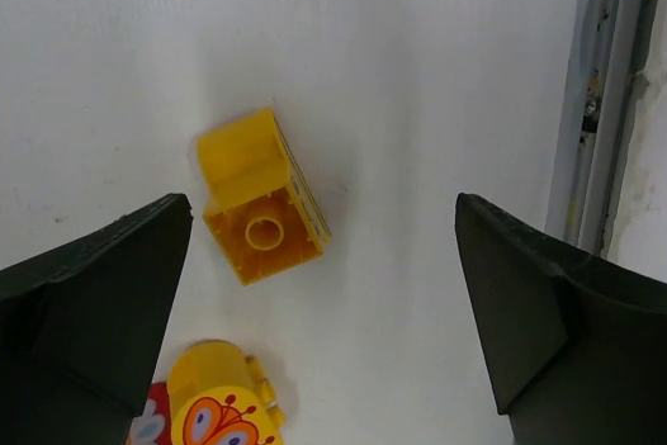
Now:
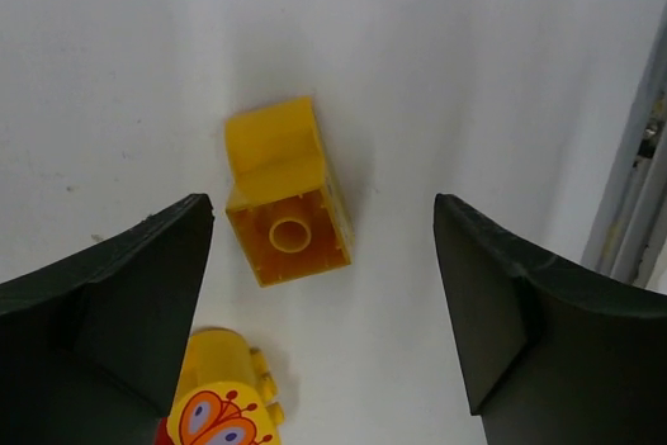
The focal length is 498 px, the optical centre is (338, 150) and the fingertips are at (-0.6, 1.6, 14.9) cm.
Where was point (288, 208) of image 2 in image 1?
[260, 208]
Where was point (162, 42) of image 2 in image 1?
[131, 73]
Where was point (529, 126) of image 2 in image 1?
[476, 114]
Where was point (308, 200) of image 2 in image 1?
[277, 199]
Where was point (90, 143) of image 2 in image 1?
[73, 174]
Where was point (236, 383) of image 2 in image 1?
[233, 387]
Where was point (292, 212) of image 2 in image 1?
[263, 211]
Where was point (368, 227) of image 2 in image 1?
[339, 221]
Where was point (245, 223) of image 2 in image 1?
[221, 226]
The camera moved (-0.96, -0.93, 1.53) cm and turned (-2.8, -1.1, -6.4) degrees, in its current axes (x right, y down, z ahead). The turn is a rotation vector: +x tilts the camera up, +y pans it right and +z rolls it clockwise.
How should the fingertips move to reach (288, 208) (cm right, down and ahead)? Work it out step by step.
Match in image 1: (260, 208)
Lens distortion: small
Without the rotation = (260, 208) rotated by (2.8, 1.1, 6.4) degrees = (265, 175)
Parallax in y = 175 − 208 = -33 px
Pixels from centre = 175 − 150 = 25 px
Depth = (focal length × move down − pixels from centre × move ahead) ÷ parallax = (498 × (-0.93) − 25 × 1.53) ÷ (-33) = (-463.14 − 38.25) ÷ (-33) = -501.39 ÷ (-33) = 15.2 cm
Right of the camera = (x − centre x) × depth ÷ focal length = (288 − 338) × 15.2 ÷ 498 = -1.5 cm
Down from the camera = (y − centre y) × depth ÷ focal length = (208 − 150) × 15.2 ÷ 498 = 1.8 cm
From the fingertips = (right, down, depth) − fingertips = (-1.5, 1.8, 15.2) − (-0.6, 1.6, 14.9) = (-0.9, 0.2, 0.3) cm
Between the fingers? yes
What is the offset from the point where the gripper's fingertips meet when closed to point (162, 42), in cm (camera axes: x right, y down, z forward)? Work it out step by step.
Match in image 1: (131, 73)
Lens distortion: small
Without the rotation = (131, 73) rotated by (2.8, 1.1, 6.4) degrees = (151, 26)
Parallax in y = 26 − 42 = -16 px
Pixels from centre = 26 − 150 = -124 px
Depth = (focal length × move down − pixels from centre × move ahead) ÷ parallax = (498 × (-0.93) − (-124) × 1.53) ÷ (-16) = (-463.14 − (-189.72)) ÷ (-16) = -273.42 ÷ (-16) = 17.1 cm
Right of the camera = (x − centre x) × depth ÷ focal length = (162 − 338) × 17.1 ÷ 498 = -6.0 cm
Down from the camera = (y − centre y) × depth ÷ focal length = (42 − 150) × 17.1 ÷ 498 = -3.7 cm
From the fingertips = (right, down, depth) − fingertips = (-6.0, -3.7, 17.1) − (-0.6, 1.6, 14.9) = (-5.4, -5.3, 2.2) cm
Between the fingers? no
